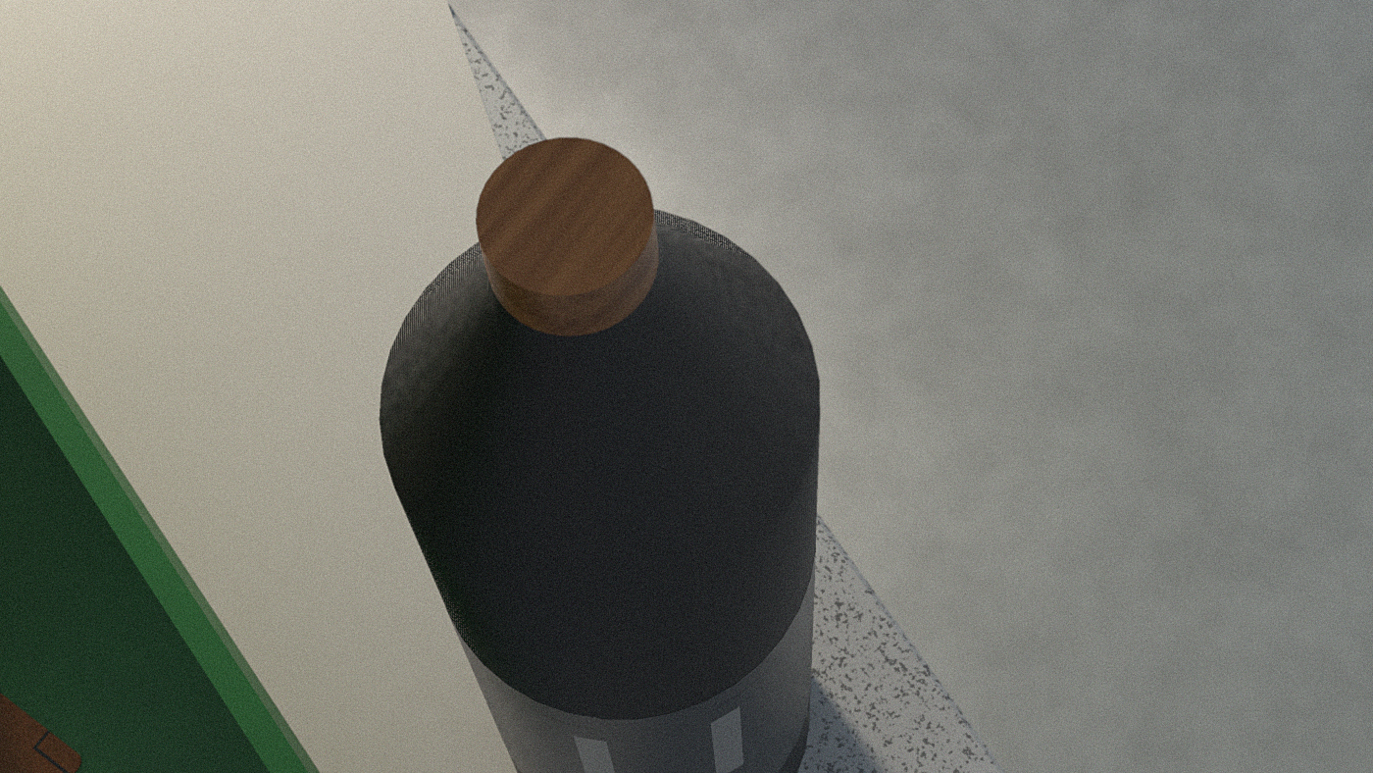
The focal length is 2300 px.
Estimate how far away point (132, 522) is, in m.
0.57
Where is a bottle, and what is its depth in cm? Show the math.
Position in the image: (614, 475)
Endpoints: (383, 455), (818, 455)
Size in pixels = 818 − 383 = 435 px
Real size ≈ 8.5 cm
Distance = focal length × real size ÷ size in pixels = 2300 × 8.5 ÷ 435 = 44.9 cm
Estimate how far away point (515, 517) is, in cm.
43.0
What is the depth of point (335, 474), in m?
0.71
